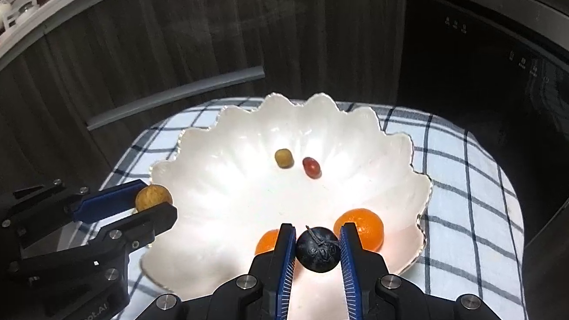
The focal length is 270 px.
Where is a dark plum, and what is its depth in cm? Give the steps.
Position in the image: (316, 246)
Edges: (316, 272), (319, 226)
Size in the image = sqrt((319 - 316)**2 + (272 - 226)**2) = 46 px
True size ~ 2.0 cm
Depth = focal length * true size / size in the image = 270 * 2.0 / 46 = 11.7 cm
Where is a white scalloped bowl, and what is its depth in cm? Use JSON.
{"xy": [227, 185], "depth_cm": 31.2}
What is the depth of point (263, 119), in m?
0.337
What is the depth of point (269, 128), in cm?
33.9
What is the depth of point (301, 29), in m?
0.635
